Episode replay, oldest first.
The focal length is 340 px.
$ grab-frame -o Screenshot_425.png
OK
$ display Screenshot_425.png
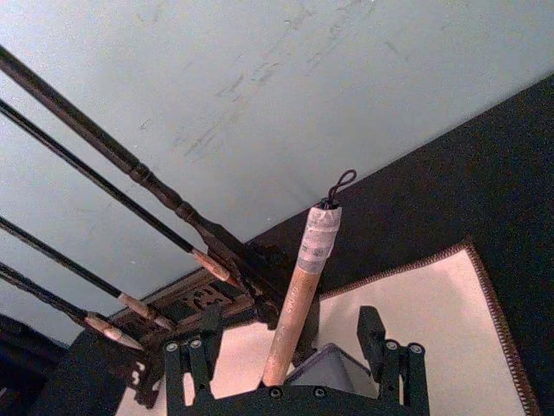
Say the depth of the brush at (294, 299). 172 mm.
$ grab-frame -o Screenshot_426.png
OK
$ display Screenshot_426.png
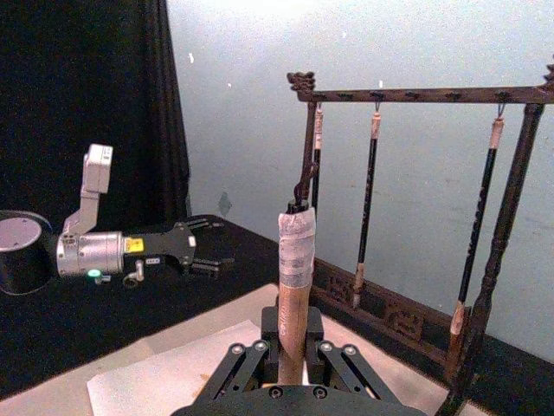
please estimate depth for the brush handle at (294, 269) 126 mm.
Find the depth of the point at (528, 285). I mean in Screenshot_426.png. 461 mm.
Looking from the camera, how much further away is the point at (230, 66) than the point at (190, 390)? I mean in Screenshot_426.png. 448 mm.
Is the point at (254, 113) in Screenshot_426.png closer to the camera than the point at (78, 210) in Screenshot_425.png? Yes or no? No.
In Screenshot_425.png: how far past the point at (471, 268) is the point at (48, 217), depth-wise 333 mm.
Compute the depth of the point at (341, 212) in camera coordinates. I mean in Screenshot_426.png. 680 mm.
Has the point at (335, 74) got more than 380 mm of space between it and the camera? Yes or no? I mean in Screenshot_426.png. Yes.
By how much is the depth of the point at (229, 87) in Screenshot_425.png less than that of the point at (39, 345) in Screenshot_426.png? 111 mm.
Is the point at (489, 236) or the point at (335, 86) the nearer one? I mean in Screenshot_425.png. The point at (489, 236).
